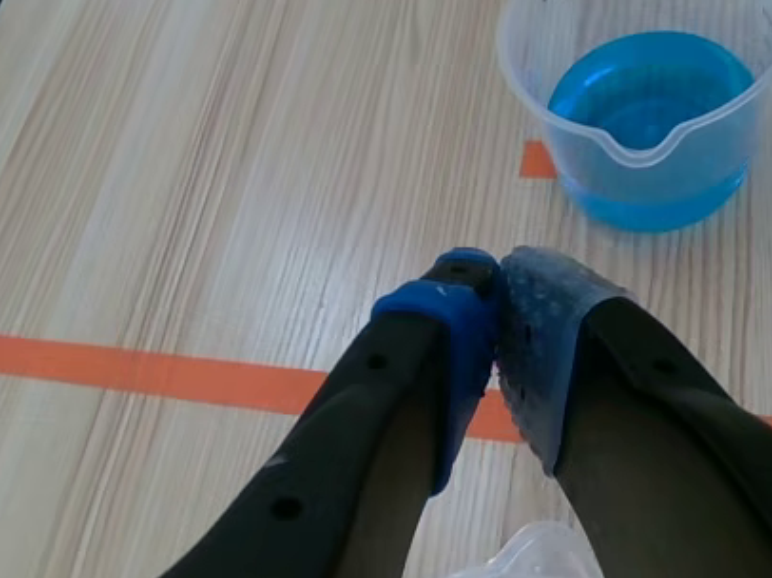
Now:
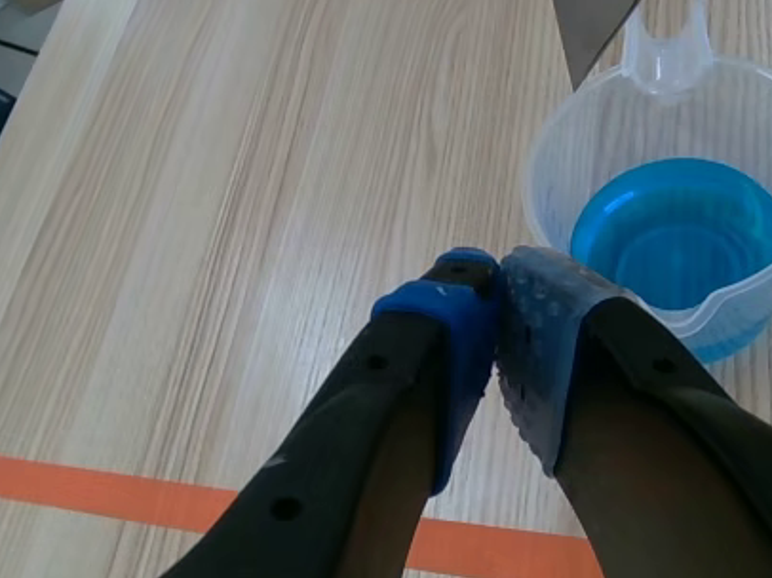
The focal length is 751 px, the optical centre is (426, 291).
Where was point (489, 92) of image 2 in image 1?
out of view
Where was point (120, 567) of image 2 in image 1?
[101, 429]
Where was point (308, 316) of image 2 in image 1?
[290, 196]
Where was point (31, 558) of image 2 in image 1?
[13, 425]
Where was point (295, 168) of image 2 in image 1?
[281, 58]
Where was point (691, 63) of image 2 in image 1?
out of view
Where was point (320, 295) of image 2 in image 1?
[302, 177]
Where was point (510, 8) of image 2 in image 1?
out of view
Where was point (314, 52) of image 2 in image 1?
out of view
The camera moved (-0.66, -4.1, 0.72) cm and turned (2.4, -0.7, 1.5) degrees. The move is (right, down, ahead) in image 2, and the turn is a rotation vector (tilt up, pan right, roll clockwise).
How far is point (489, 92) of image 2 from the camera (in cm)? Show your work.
In image 1: out of view, so can't triangulate
Depth ≈ 38.2 cm
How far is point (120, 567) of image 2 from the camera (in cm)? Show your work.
In image 1: (101, 429)
Lens distortion: small
With the camera's turn undone = (101, 429) rotated by (-2.4, 0.7, -1.5) degrees = (113, 469)
Disparity in y = 469 - 567 = -98 px
Pixels from centre = 469 - 291 = 178 px
Depth = (focal length · move down - pixels from centre · move ahead) / disparity = (751 · (-4.1) - 178 · 0.72) / (-98) = (-3079.1 - 128.16) / (-98) = -3207.26 / (-98) = 32.7 cm
